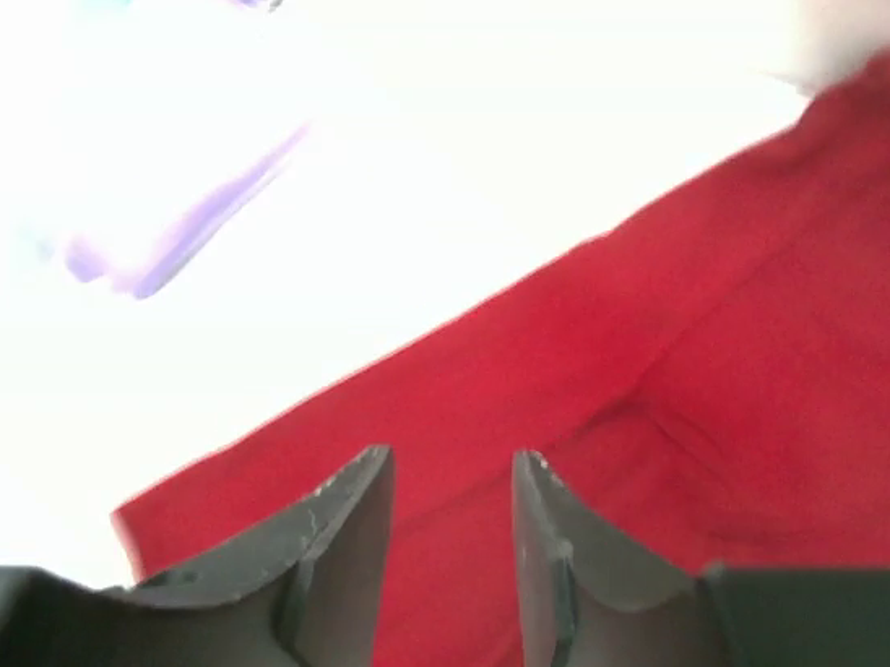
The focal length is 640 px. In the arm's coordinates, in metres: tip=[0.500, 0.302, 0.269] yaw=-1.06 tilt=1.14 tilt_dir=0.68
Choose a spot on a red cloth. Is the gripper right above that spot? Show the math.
Red cloth: at (754, 370)
Where the gripper would land: (613, 513)
Error right in the picture ≈ 0.086 m
Error up in the picture ≈ 0.079 m
Picture right, in the arm's axes = (cos(yaw), sin(yaw)) = (cos(-1.06), sin(-1.06)) = (0.489, -0.872)
Picture up, in the arm's axes = (-sin(yaw), cos(yaw)) = (0.872, 0.489)
Move = error right * picture right + error up * picture up = 0.086 * (0.489, -0.872) + 0.079 * (0.872, 0.489) = (0.111, -0.036) m
New position = tip + move = (0.500, 0.302) + (0.111, -0.036) = (0.611, 0.266) m
Length of the move = sqrt(0.111^2 + (-0.036)^2) = 0.117 m
Lined up (within 0.02 m)? 0.117 >= 0.02, so no
